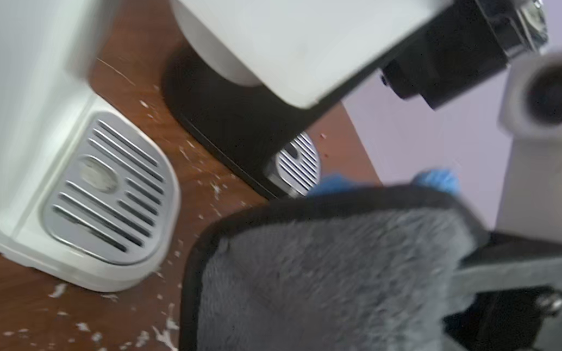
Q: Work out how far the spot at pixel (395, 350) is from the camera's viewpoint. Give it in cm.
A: about 10.3 cm
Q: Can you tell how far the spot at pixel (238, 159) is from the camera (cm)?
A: about 35.3 cm
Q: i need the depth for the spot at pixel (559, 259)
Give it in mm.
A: about 145 mm
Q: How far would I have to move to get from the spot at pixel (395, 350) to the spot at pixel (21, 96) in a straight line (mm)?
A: about 147 mm
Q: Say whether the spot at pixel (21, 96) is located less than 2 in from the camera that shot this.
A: nope
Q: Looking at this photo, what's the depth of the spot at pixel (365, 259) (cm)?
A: about 10.9 cm
